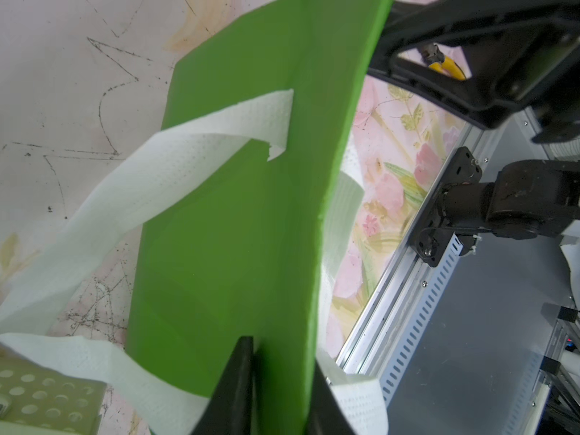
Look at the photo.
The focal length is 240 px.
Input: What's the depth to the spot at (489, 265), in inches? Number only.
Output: 19.4
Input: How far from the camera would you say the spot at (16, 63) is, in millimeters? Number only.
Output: 185
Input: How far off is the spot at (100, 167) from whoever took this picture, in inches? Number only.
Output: 8.5
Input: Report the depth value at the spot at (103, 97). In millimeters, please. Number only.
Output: 214
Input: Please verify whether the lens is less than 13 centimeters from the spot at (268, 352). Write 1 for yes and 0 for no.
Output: 1
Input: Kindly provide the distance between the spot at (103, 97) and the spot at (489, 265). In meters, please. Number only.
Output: 0.647
